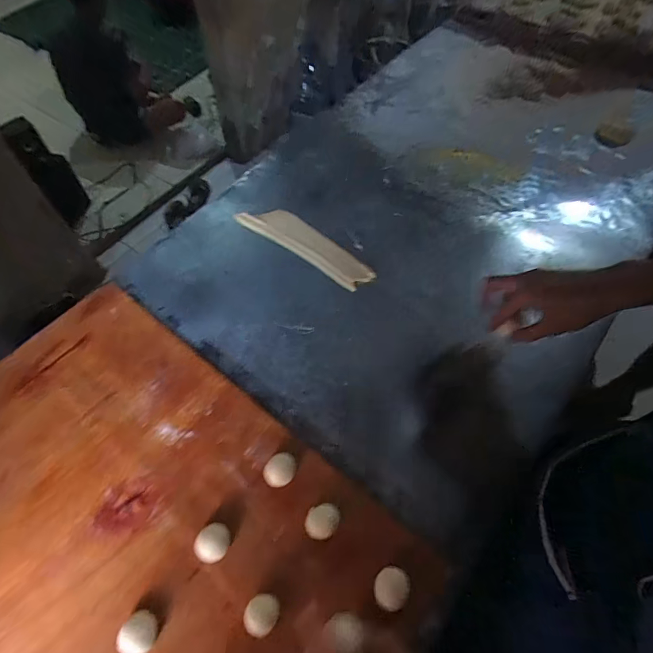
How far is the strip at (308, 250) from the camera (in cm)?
66.3
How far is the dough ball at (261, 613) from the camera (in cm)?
40.0
